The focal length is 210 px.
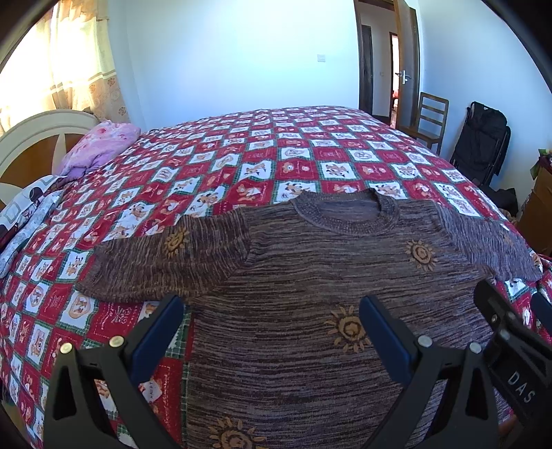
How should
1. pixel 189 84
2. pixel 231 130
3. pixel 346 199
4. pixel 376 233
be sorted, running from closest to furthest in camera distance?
pixel 376 233, pixel 346 199, pixel 231 130, pixel 189 84

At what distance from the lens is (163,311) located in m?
0.085

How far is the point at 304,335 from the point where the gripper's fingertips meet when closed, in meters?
0.094

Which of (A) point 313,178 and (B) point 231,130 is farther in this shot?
(B) point 231,130

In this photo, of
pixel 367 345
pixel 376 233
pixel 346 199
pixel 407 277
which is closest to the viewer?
pixel 367 345

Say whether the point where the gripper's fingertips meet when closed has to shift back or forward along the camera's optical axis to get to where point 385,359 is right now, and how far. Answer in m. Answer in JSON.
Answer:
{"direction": "back", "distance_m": 0.061}

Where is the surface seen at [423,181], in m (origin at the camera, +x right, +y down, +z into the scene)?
(0.364, -0.129, 0.393)

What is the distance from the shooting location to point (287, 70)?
1.673 metres

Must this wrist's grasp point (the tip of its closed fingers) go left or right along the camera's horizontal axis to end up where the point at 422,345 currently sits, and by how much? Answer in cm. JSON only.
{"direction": "right", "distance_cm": 5.8}

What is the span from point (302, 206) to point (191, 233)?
0.178 m

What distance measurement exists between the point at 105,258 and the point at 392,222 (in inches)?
19.19

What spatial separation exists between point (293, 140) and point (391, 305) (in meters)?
0.551

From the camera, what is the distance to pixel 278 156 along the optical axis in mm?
506

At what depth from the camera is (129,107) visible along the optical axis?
153.7 centimetres

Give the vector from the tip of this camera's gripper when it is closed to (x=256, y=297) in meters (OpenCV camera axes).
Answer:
(-0.014, 0.034, 0.095)

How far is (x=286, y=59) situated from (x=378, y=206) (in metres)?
2.148

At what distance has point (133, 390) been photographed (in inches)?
1.56

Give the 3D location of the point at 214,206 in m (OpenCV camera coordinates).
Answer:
(-0.098, -0.050, 0.361)

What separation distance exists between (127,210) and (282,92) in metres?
2.070

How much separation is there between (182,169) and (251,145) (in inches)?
8.77

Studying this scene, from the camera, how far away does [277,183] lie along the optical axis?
0.416m

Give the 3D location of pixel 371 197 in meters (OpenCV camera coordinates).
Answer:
(0.180, -0.067, 0.342)

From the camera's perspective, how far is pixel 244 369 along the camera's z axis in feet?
0.558

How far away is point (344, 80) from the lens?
172.4cm

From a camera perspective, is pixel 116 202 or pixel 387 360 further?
pixel 116 202

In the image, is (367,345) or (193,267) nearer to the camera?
(367,345)

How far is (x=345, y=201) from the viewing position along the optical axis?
0.343 meters
